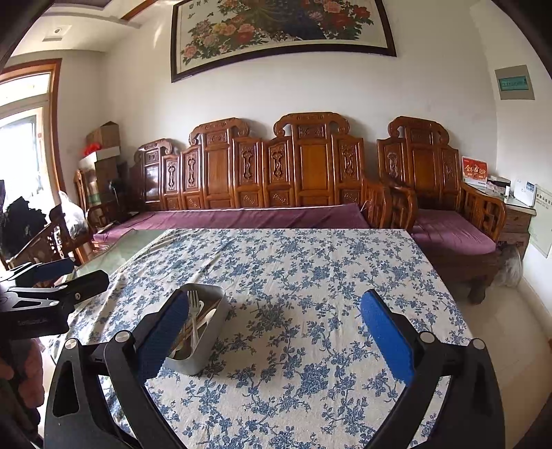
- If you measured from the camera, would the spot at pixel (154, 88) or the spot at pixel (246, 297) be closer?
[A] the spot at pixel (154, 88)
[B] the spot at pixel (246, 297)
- B
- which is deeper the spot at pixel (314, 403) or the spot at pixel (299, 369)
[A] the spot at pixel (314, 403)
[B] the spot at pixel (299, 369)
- B
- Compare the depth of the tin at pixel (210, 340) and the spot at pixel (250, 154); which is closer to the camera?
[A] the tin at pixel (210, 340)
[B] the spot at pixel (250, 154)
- A
